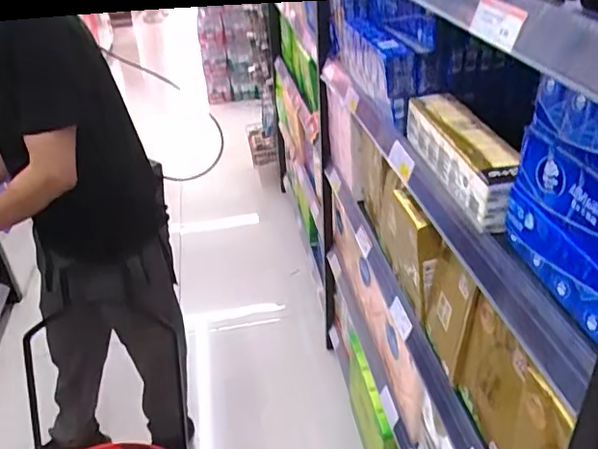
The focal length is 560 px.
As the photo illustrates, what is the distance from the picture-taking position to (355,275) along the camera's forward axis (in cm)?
150.1

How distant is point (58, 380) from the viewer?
151.5 centimetres

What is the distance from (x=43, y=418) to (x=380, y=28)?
139.0cm

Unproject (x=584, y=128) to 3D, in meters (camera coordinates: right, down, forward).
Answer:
(0.281, -0.094, 0.551)

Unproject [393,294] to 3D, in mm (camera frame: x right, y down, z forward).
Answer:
(193, 143, 1144)

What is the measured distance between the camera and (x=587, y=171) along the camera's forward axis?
1.803 ft

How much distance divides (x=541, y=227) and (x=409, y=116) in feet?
1.317

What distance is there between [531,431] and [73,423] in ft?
4.473

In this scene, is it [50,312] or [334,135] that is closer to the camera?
[50,312]

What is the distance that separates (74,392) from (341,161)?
3.196 feet

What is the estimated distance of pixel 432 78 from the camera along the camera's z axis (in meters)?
0.973

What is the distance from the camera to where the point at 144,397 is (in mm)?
1547

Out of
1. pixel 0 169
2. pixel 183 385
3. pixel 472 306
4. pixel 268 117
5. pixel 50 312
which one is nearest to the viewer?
pixel 472 306

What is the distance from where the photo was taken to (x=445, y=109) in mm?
899

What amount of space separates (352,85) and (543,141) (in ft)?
2.277

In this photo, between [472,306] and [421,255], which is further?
[421,255]

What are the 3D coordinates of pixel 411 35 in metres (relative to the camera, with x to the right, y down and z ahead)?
(0.219, -0.368, 1.089)

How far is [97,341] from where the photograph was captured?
1417 millimetres

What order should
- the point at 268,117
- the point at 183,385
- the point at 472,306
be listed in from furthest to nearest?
the point at 268,117, the point at 183,385, the point at 472,306

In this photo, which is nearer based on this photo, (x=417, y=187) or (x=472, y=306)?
(x=472, y=306)

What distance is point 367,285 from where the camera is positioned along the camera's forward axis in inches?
53.65

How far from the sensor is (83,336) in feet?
4.592

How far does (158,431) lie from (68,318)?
47.3 cm
